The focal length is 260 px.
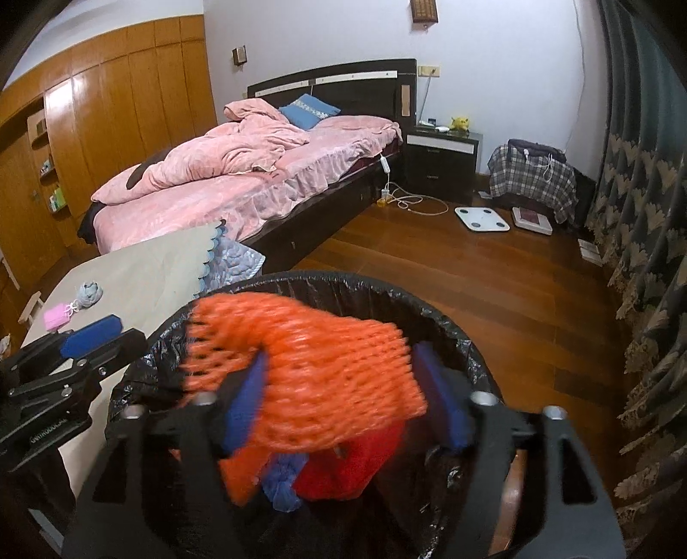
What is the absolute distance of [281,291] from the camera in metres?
0.300

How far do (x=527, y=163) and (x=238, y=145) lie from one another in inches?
64.71

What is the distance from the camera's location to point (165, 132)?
2.313 metres

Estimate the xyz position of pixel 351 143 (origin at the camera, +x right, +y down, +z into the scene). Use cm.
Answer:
(3.7, -76.7, 131.7)

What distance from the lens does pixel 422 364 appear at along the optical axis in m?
0.093

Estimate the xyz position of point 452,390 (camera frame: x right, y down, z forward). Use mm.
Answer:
(35, 35, 75)

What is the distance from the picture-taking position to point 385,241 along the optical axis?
1303 millimetres

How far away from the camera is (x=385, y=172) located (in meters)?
1.586

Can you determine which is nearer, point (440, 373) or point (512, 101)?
point (440, 373)

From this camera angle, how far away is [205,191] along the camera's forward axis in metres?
0.869

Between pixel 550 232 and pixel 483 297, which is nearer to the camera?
pixel 483 297

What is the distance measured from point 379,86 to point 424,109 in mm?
399

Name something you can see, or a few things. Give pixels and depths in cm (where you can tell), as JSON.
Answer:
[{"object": "motion-smeared netting", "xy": [309, 369]}, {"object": "blue wad", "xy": [283, 477], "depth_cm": 23.5}]

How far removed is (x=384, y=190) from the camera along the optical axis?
1.639 meters

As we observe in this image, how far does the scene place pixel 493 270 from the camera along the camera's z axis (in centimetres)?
107.4

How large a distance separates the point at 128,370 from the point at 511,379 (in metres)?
0.927

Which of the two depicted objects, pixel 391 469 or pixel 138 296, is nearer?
pixel 391 469

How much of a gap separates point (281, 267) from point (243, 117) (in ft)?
3.456
